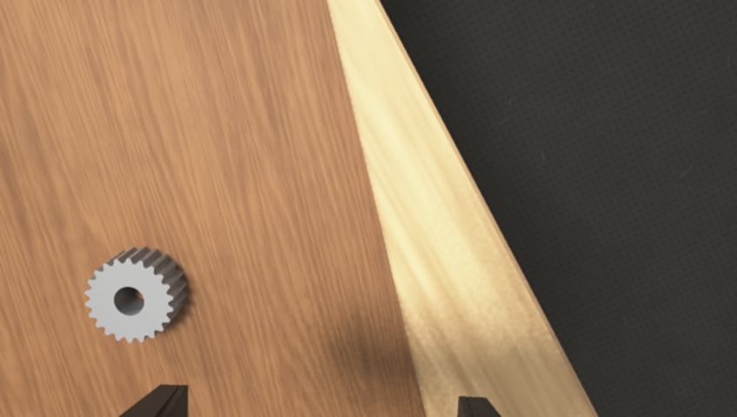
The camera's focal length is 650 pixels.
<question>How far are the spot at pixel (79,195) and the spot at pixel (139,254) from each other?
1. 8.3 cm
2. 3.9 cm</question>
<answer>2. 3.9 cm</answer>
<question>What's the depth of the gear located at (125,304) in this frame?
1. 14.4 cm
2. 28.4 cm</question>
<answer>2. 28.4 cm</answer>
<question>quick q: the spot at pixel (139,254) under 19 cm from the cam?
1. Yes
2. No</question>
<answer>2. No</answer>
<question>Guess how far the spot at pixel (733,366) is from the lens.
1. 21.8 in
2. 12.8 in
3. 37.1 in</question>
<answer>3. 37.1 in</answer>
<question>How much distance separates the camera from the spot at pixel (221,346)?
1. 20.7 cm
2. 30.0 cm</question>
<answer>2. 30.0 cm</answer>
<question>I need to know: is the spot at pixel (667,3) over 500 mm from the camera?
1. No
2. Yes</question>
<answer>2. Yes</answer>
